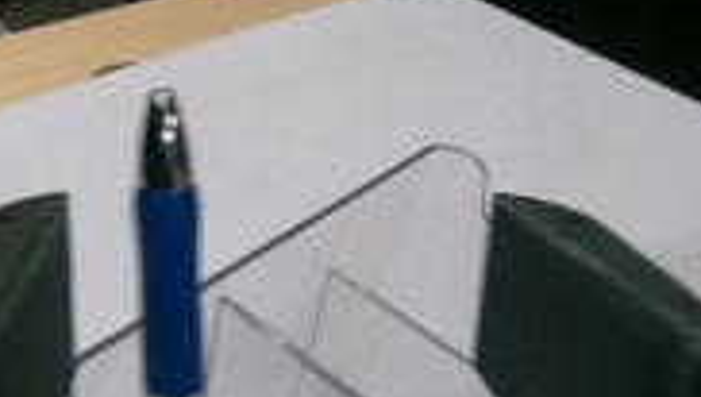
Query: Compute the norm of the vector from the surface at (402,140) to the surface at (529,32). (Unit: centimetres) Roughly is fine.
Result: Just about 18cm.
Query: Straight-line distance, the surface at (302,36) to the surface at (371,132) (centimetres)? Roughly is fine.
Result: 10cm or so.
Query: If you measured straight from the surface at (279,190) to the surface at (575,202) with a ruler, what would you get (centimetres)? Roughly is fine.
Result: About 14cm apart.
Query: What distance separates the surface at (302,36) from the camera (centimetres)? Roughly is fine.
Result: 50cm.
Query: What depth would a depth sensor at the camera report for the surface at (86,82) (centimetres)? Roughly is fine.
Result: I'd estimate 41cm.
Query: For the surface at (371,132) and the surface at (529,32), which is farther from the camera?
Result: The surface at (529,32), I'd say.
Query: I want to know how far the surface at (279,190) is from the camera. (Unit: centimetres) Roughly is fine.
Result: Somewhere near 37cm.
